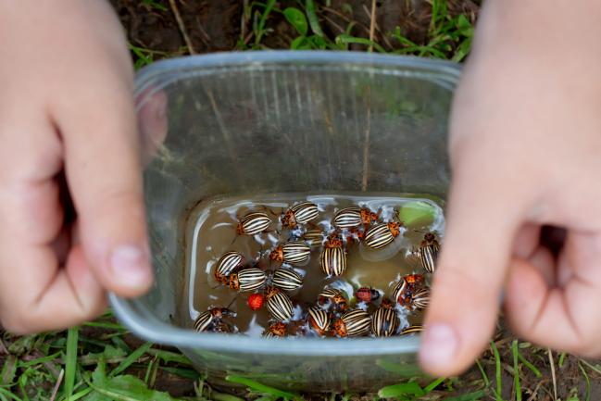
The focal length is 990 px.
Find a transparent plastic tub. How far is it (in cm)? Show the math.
Position in the image: (282, 156)
Endpoints: (210, 379), (332, 54)
Apparent size = sqrt((332 - 210)^2 + (379 - 54)^2) = 347 px
True size: about 10.5 cm
Distance = focal length * true size / apparent size = 990 * 10.5 / 347 = 30.0 cm
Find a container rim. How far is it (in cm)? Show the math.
Position in the image: (253, 344)
Endpoints: (236, 350), (306, 53)
Apparent size = sqrt((306 - 236)^2 + (350 - 53)^2) = 305 px
True size: about 7.7 cm
Distance = focal length * true size / apparent size = 990 * 7.7 / 305 = 25.0 cm
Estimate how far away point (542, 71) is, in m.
0.239
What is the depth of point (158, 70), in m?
0.275
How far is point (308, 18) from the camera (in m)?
0.363
